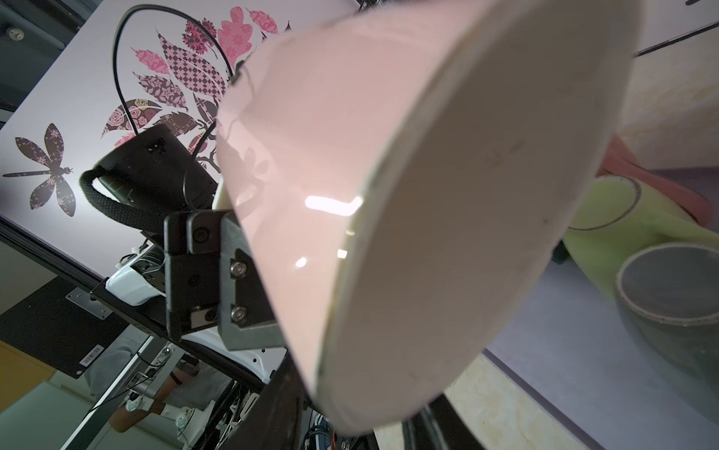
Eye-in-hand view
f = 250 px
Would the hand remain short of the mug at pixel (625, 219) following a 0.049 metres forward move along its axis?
Yes.
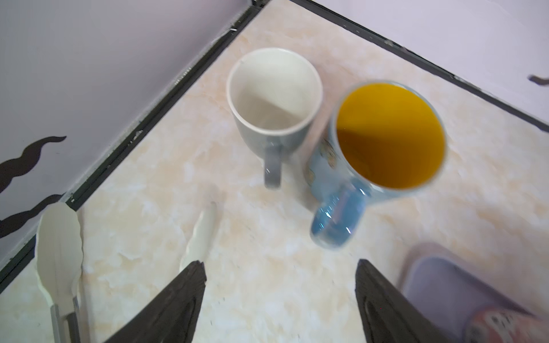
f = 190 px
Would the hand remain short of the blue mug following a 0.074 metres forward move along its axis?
No.
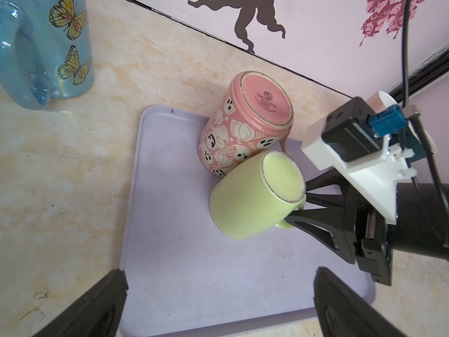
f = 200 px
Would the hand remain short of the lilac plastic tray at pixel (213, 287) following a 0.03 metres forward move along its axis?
Yes.
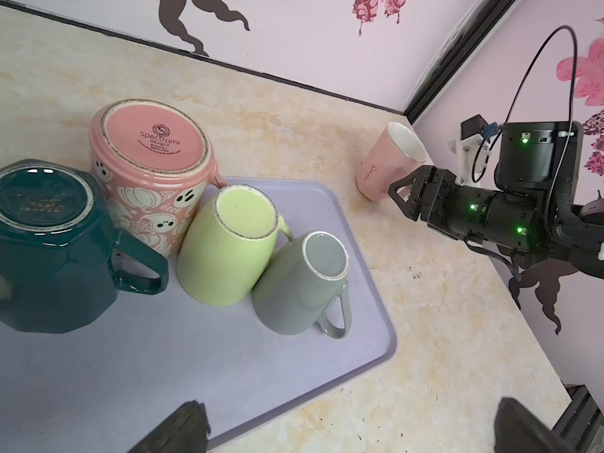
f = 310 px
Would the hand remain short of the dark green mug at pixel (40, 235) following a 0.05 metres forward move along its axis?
Yes.
